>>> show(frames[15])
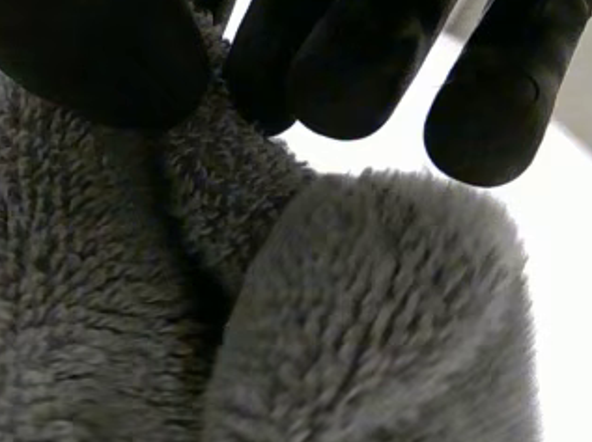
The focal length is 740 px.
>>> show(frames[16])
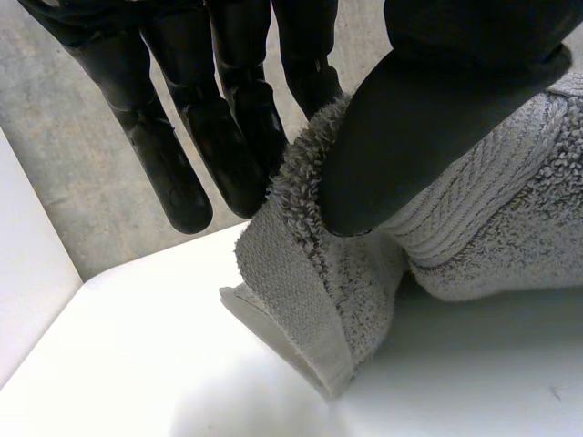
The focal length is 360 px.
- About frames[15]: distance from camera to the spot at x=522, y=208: 0.578 m
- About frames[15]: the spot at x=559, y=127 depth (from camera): 0.800 m
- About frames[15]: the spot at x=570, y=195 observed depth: 0.648 m
